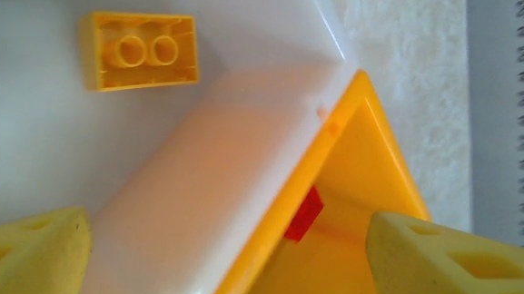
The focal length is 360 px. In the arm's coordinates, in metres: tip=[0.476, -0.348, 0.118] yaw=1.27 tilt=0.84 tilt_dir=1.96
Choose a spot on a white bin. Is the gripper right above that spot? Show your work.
White bin: at (242, 176)
Going straight down, the gripper lands at: (100, 177)
Offset right in the picture ≈ 0.027 m
Offset up in the picture ≈ 0.007 m
Picture right, in the arm's axes = (cos(yaw), sin(yaw)) = (cos(1.27), sin(1.27)) = (0.296, 0.955)
Picture up, in the arm's axes = (-sin(yaw), cos(yaw)) = (-0.955, 0.296)
Move = offset right * picture right + offset up * picture up = 0.027 * (0.296, 0.955) + 0.007 * (-0.955, 0.296) = (0.001, 0.028) m
Goal = tip + move = (0.476, -0.348) + (0.001, 0.028) = (0.477, -0.320) m
Distance to move = sqrt(0.001^2 + 0.028^2) = 0.028 m
Lined up (within 0.02 m)? 0.028 >= 0.02, so no
